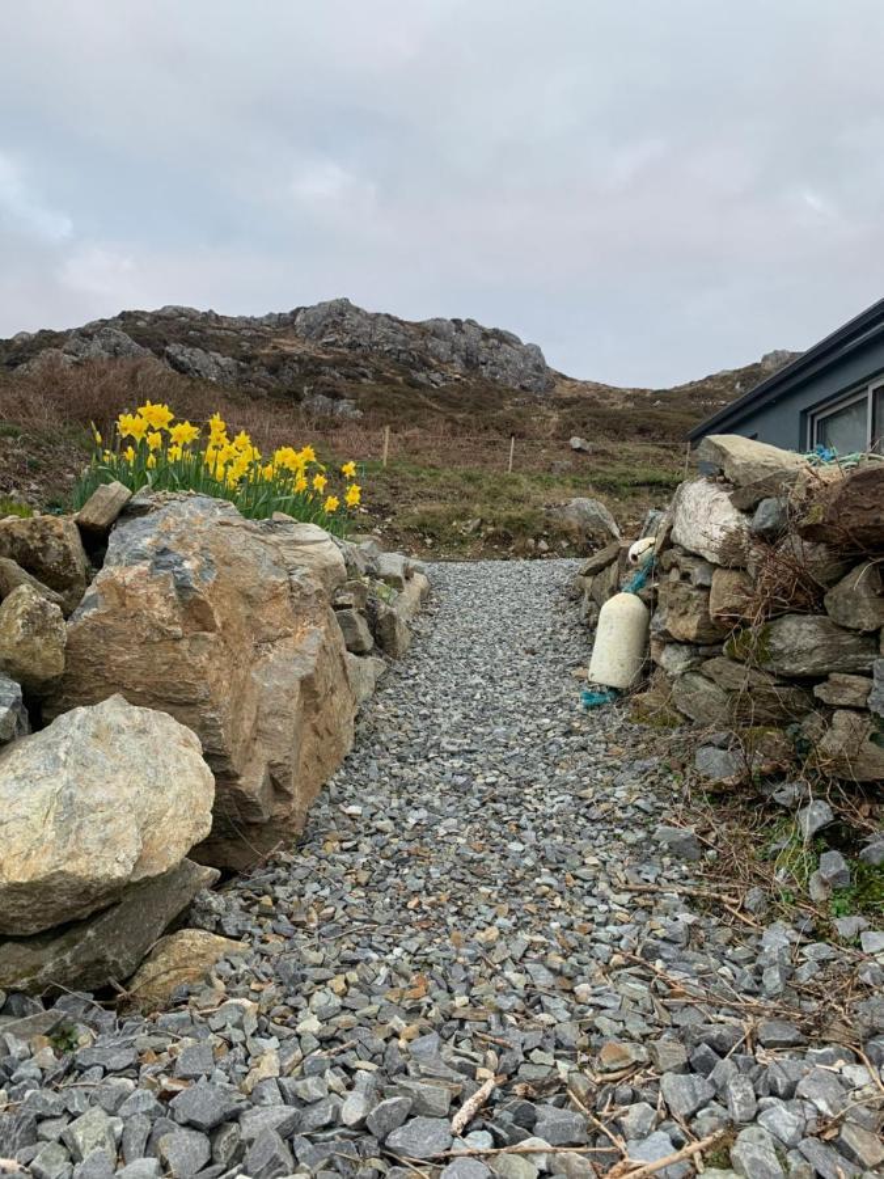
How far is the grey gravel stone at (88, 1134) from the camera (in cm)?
179.6
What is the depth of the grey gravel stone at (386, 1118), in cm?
197.0
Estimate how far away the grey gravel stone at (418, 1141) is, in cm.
190.9
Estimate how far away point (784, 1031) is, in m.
2.328
